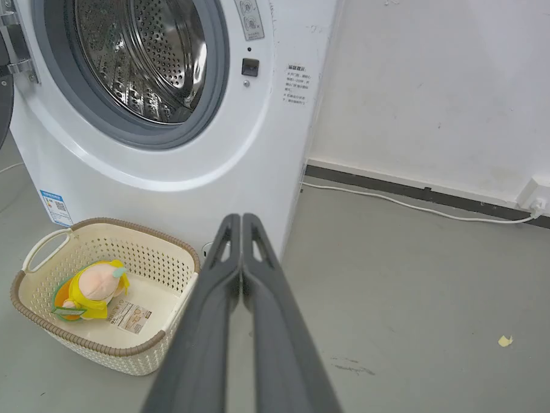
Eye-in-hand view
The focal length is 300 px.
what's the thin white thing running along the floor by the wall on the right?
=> a power cord
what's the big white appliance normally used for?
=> washing clothes
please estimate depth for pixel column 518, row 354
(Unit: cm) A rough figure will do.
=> About 66 centimeters.
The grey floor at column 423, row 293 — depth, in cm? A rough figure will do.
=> About 76 centimeters.
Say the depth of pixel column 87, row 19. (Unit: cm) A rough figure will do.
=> About 47 centimeters.
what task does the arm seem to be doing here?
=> It looks like it's moving the plush toy between the basket and the open washing machine.
